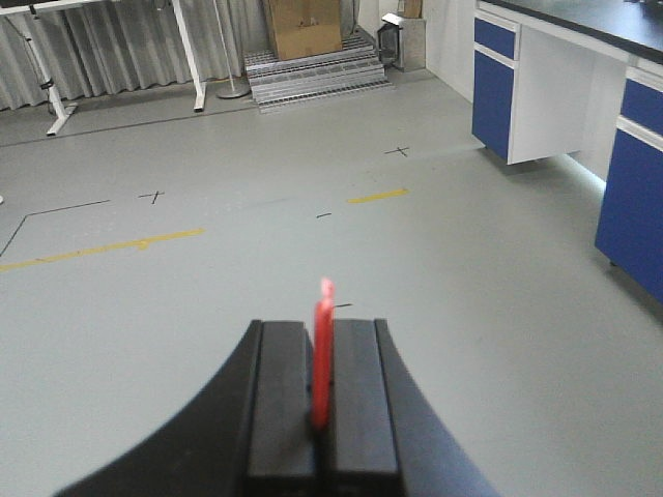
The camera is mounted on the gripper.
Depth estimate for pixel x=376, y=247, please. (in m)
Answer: 1.939 m
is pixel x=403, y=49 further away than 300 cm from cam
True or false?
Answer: True
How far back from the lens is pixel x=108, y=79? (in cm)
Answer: 399.3 cm
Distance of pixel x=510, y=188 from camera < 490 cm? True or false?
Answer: True
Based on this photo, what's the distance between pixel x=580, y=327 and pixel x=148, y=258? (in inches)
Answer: 61.7 in
